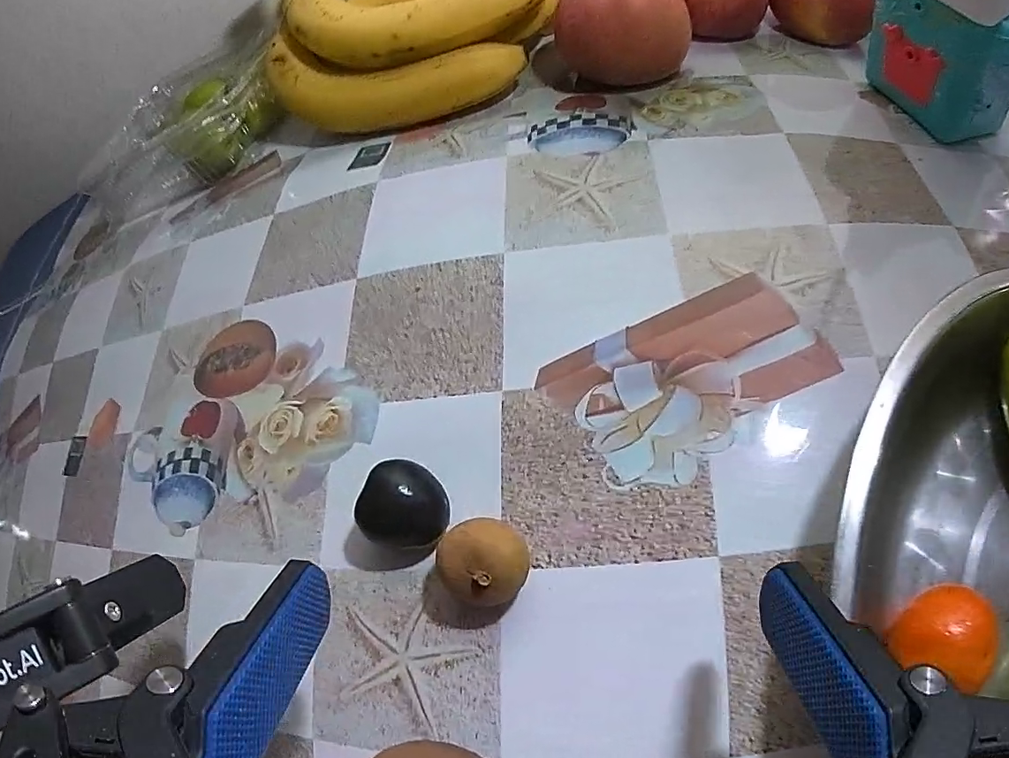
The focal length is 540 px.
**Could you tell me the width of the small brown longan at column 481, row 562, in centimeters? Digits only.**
2.6

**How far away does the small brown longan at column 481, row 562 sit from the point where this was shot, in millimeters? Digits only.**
142

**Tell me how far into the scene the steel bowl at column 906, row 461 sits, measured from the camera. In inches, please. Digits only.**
5.4

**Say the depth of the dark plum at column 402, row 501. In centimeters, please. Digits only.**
15.6

